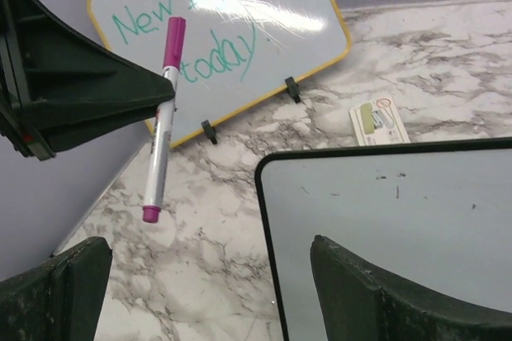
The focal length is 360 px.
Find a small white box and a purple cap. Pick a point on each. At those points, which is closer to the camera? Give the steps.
Small white box: at (378, 127), depth ~ 43.1 cm
Purple cap: at (177, 21), depth ~ 23.0 cm
Depths: 23.0 < 43.1
Answer: purple cap
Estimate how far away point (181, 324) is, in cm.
44.2
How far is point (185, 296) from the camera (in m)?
0.461
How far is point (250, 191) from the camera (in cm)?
51.2
